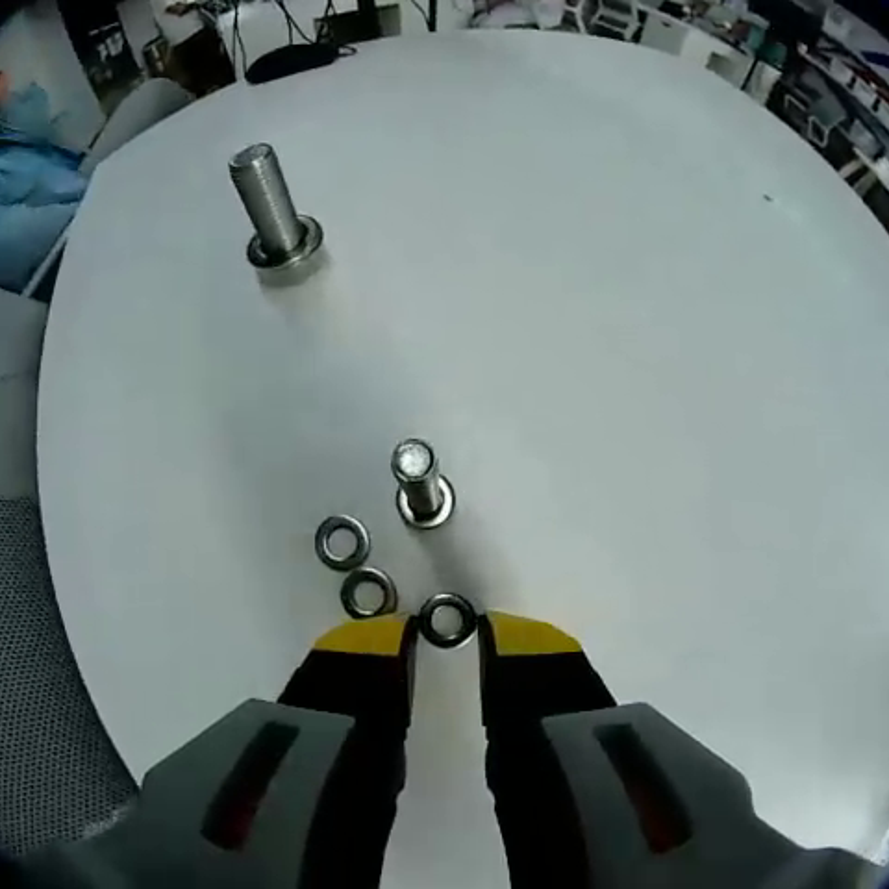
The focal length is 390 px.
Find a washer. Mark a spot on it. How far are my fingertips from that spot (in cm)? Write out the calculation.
Where the fingertips would meet: at (465, 601), depth ≈ 12.8 cm
Washer: at (339, 523), depth ≈ 13.2 cm
Ahead = object depth - fingertip depth = 13.2 - 12.8 = 0.4 cm
Right of the fingertips ≈ -4.4 cm
Down from the fingertips ≈ -2.7 cm
Total distance = sqrt(ahead^2 + right^2 + down^2) = sqrt(0.4^2 + (-4.4)^2 + (-2.7)^2) = 5.2 cm
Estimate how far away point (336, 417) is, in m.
0.145
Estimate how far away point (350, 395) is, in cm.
14.7
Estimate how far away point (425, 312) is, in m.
0.158
